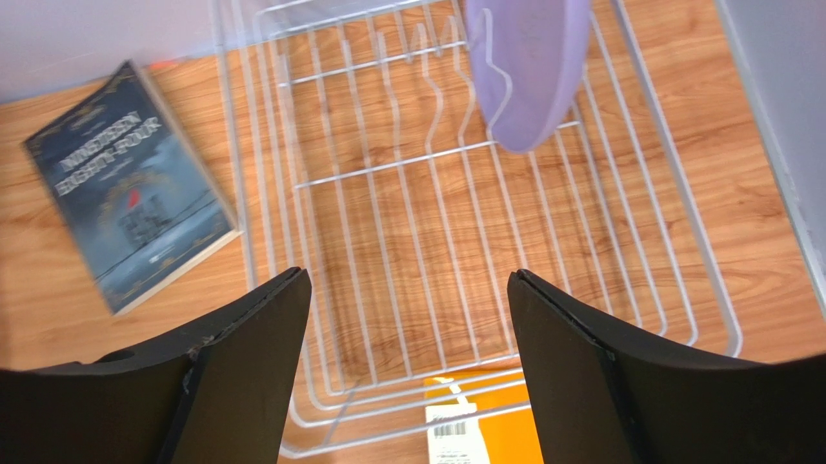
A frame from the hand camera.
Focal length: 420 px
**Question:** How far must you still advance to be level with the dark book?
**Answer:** Roughly 211 mm ahead of the tips.

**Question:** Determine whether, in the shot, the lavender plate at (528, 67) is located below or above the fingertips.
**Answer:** In the shot, the lavender plate at (528, 67) is above the fingertips.

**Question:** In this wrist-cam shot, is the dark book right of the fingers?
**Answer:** No

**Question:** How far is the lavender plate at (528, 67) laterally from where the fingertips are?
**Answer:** Roughly 86 mm right for the lavender plate.

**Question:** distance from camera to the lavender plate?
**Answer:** Somewhere near 296 mm.

